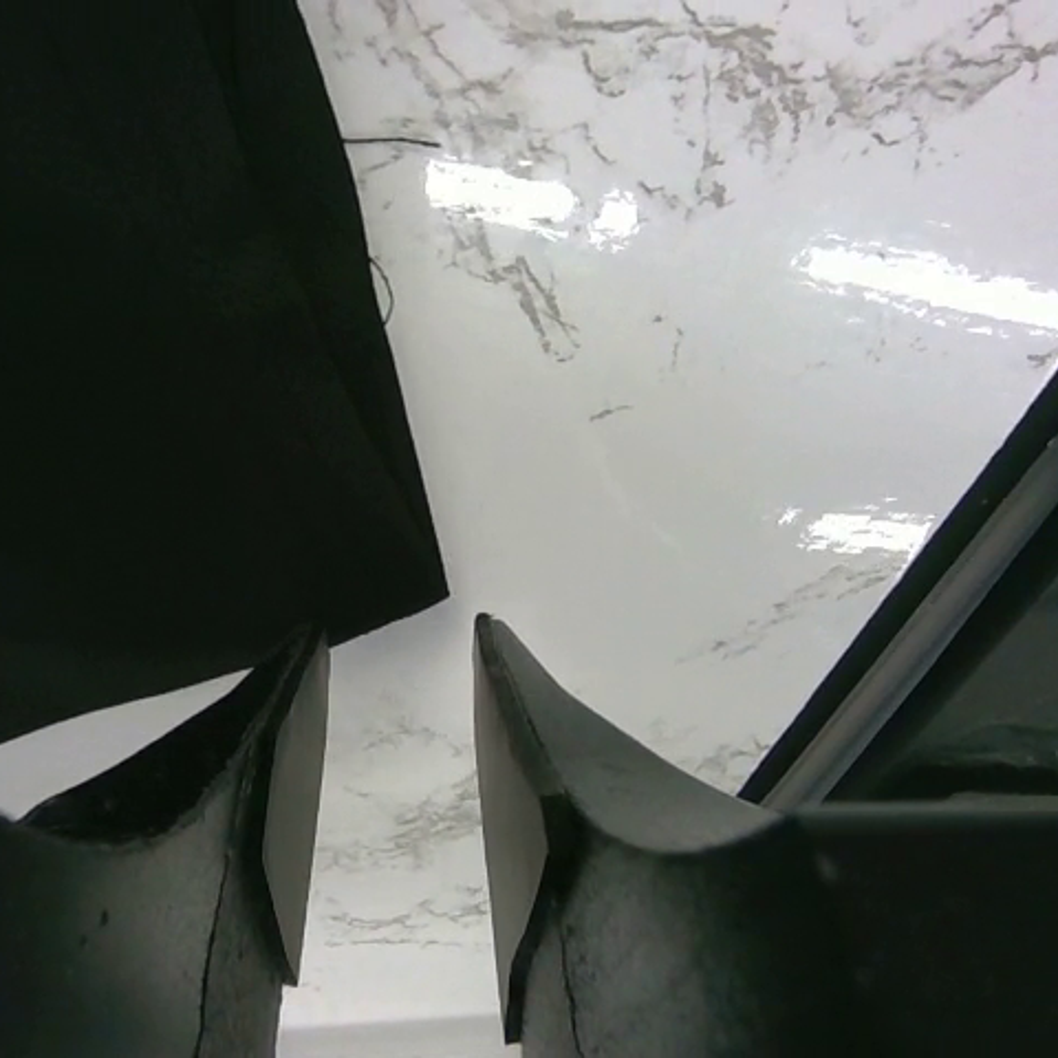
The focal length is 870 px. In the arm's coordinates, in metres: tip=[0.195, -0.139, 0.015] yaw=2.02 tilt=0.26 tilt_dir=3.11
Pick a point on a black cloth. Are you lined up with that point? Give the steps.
Black cloth: pixel (49, 430)
Spot straight below the gripper: (392, 606)
Error right in the picture ≈ -0.050 m
Error up in the picture ≈ 0.042 m
Picture right, in the arm's axes = (cos(yaw), sin(yaw)) = (cos(2.02), sin(2.02)) = (-0.434, 0.901)
Picture up, in the arm's axes = (-sin(yaw), cos(yaw)) = (-0.901, -0.434)
Move = error right * picture right + error up * picture up = -0.050 * (-0.434, 0.901) + 0.042 * (-0.901, -0.434) = (-0.016, -0.063) m
New position = tip + move = (0.195, -0.139) + (-0.016, -0.063) = (0.179, -0.202) m
Length of the move = sqrt((-0.016)^2 + (-0.063)^2) = 0.065 m
Lined up (within 0.02 m)? 0.065 >= 0.02, so no
